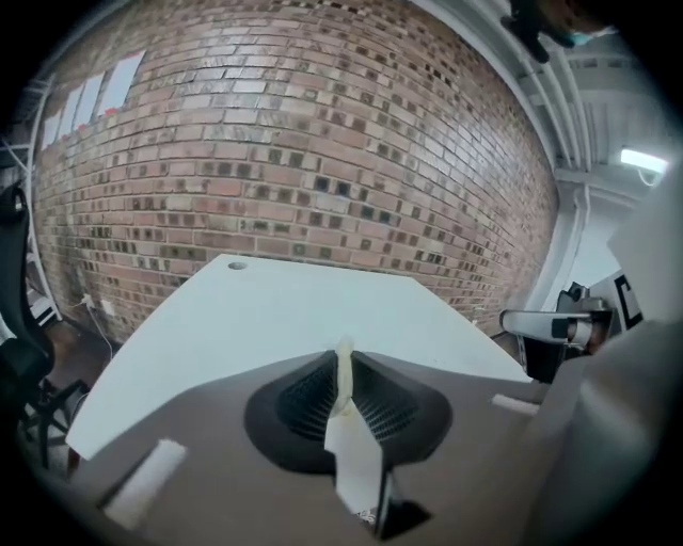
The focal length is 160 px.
**Question:** Need depth of the surface at x=470, y=326 from the camera.
**Answer:** about 0.392 meters

**Question:** The surface at x=380, y=323 and the surface at x=382, y=155: which one is nearer to the camera?
**Answer:** the surface at x=380, y=323

**Question:** Judging from the image, how far is the surface at x=351, y=295 from the surface at x=348, y=137?
**Answer:** about 0.525 meters

